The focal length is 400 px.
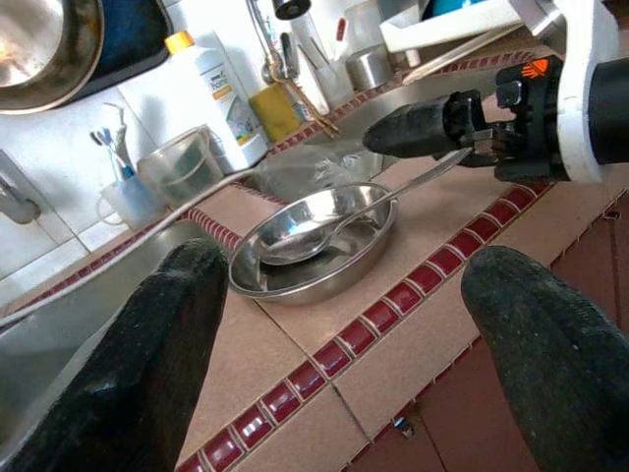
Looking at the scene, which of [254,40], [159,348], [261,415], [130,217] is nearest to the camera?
[159,348]

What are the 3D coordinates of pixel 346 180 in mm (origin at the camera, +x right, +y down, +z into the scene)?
(53, -94, 690)

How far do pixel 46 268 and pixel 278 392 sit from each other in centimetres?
58.5

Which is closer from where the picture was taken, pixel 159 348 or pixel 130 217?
pixel 159 348

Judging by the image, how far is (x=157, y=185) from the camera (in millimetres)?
607

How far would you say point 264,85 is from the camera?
75.0cm

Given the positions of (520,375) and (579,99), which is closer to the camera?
(520,375)

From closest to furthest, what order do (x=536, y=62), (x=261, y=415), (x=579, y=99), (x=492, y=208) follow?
(x=579, y=99)
(x=536, y=62)
(x=261, y=415)
(x=492, y=208)

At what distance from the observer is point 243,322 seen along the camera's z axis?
11.61 inches

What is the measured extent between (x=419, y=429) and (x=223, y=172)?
49.4 centimetres

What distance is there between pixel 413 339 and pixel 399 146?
12.2cm

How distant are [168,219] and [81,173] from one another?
0.17 meters

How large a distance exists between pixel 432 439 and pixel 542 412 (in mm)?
382

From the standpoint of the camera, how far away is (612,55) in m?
0.18

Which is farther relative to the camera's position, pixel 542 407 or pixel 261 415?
pixel 261 415

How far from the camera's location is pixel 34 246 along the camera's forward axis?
62.5cm

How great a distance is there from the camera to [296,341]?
0.828 ft

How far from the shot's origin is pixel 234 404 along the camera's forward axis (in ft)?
0.75

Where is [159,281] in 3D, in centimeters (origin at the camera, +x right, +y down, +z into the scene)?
(-3.0, 0.9, 7.5)

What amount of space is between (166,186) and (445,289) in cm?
47.6

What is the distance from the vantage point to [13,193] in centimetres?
57.3

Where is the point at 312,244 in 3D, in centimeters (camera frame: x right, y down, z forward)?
(-0.3, 0.8, 33.3)

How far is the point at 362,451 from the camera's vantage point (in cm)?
26.0
